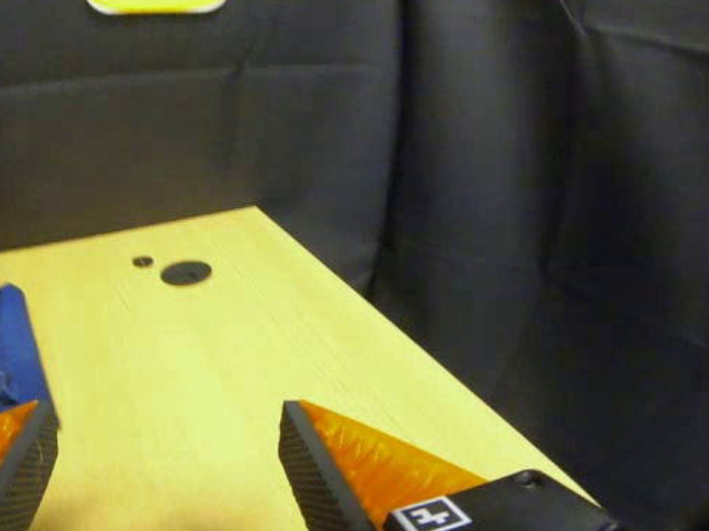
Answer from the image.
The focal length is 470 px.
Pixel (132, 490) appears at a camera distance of 21.8 cm.
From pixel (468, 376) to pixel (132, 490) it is 63.9 cm.
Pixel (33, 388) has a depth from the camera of 24.5 cm.
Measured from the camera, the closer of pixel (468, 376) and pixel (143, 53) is pixel (143, 53).
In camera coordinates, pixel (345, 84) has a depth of 58.0 cm.
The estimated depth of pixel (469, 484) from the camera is 10.5 cm.
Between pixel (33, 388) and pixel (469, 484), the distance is 28.2 cm.
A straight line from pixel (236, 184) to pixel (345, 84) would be 21.6 cm long.
